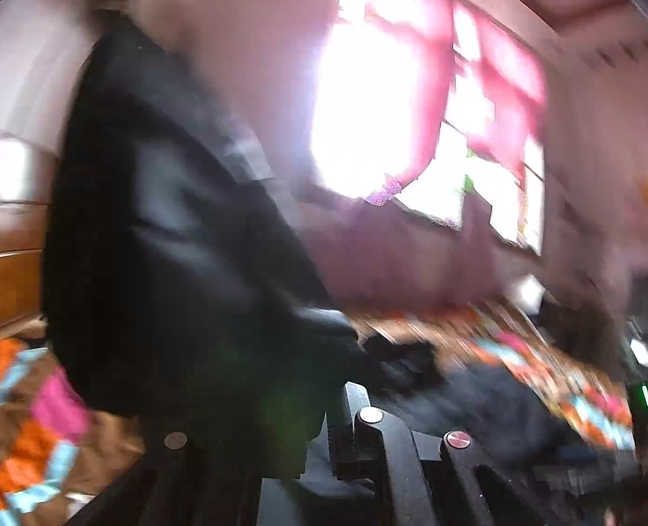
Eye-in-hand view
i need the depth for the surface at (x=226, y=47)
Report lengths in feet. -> 3.8
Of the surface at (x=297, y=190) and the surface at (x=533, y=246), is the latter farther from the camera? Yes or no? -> Yes.
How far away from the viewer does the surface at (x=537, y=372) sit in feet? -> 2.3
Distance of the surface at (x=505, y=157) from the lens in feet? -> 4.9
